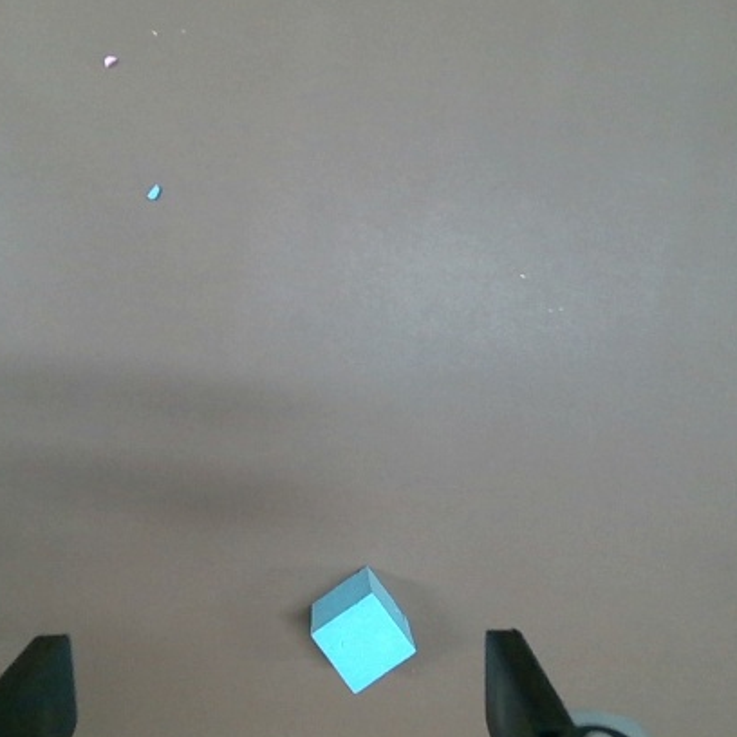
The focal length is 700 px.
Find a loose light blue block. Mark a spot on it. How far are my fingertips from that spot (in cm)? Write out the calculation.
Where the fingertips would meet: at (281, 640), depth ~ 16.4 cm
Loose light blue block: at (363, 629), depth ~ 52.8 cm
Forward = object depth - fingertip depth = 52.8 - 16.4 = 36.4 cm
Right of the fingertips ~ 3.8 cm
Down from the fingertips ~ 12.5 cm
Total distance = sqrt(forward**2 + right**2 + down**2) = sqrt(36.4**2 + 3.8**2 + 12.5**2) = 38.7 cm
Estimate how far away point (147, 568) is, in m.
0.588
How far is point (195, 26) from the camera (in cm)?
55.2
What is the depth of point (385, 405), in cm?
57.5
